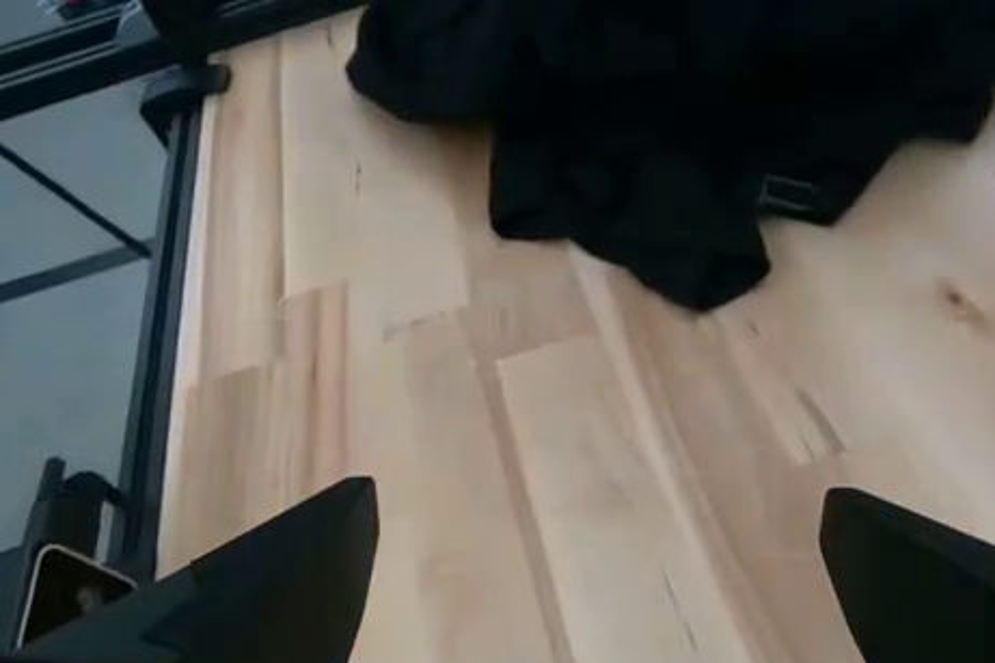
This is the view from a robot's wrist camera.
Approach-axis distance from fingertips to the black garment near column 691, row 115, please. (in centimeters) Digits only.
23.7
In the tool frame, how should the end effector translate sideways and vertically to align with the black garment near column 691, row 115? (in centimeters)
right by 5.7, up by 6.3
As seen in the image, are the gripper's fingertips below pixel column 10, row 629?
no
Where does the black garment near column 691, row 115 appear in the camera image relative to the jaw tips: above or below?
above
